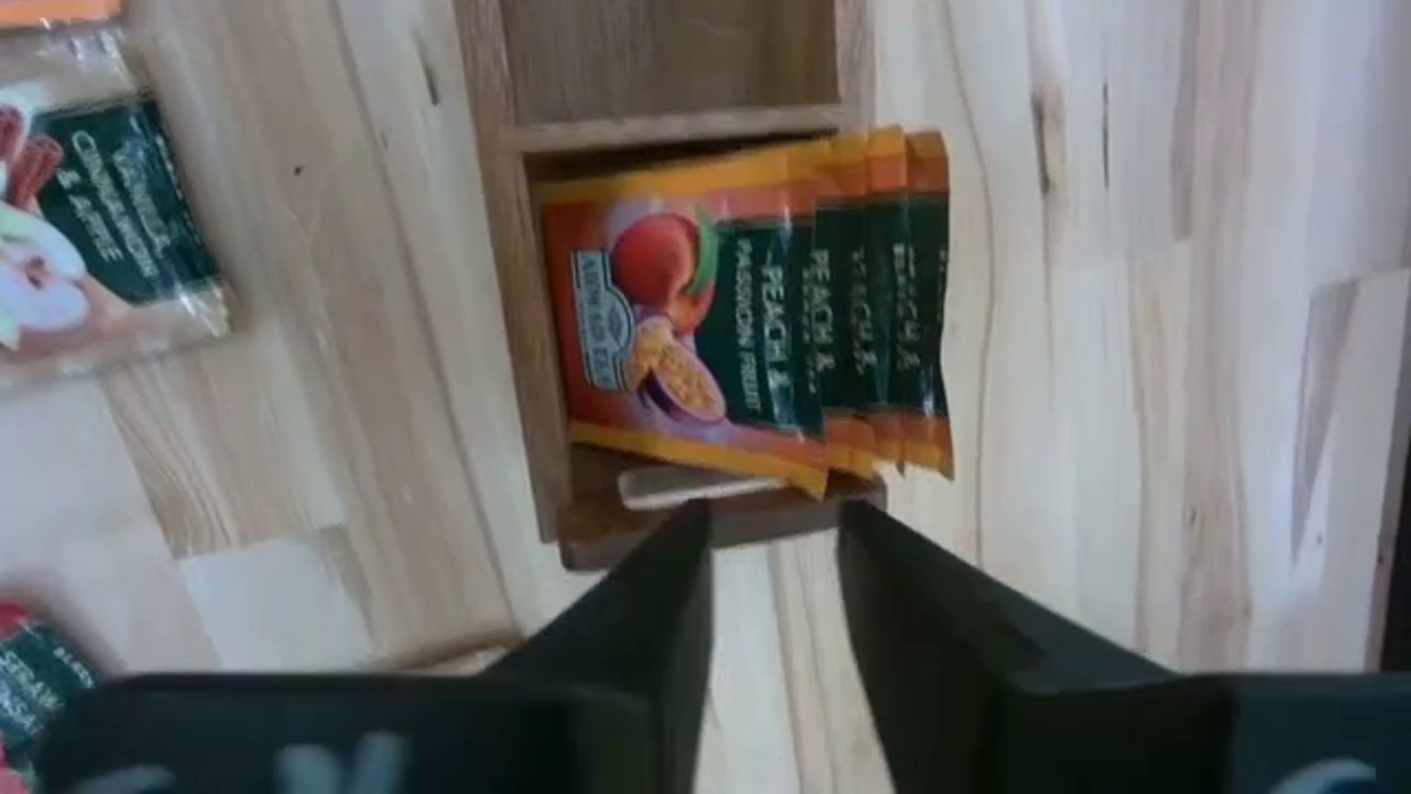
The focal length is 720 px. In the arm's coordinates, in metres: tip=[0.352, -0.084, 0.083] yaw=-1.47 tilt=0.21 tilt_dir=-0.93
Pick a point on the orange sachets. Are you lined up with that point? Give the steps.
Orange sachets: pixel (750, 307)
Going straight down, the gripper lands at: (731, 454)
Error right in the picture ≈ 0.003 m
Error up in the picture ≈ 0.029 m
Picture right, in the arm's axes = (cos(yaw), sin(yaw)) = (cos(-1.47), sin(-1.47)) = (0.101, -0.995)
Picture up, in the arm's axes = (-sin(yaw), cos(yaw)) = (0.995, 0.101)
Move = error right × picture right + error up × picture up = 0.003 × (0.101, -0.995) + 0.029 × (0.995, 0.101) = (0.029, 0.000) m
Goal = tip + move = (0.352, -0.084) + (0.029, 0.000) = (0.381, -0.084) m
Distance to move = √(0.029² + 0.000²) = 0.029 m
Lined up (within 0.02 m)? 0.029 ≥ 0.02, so no
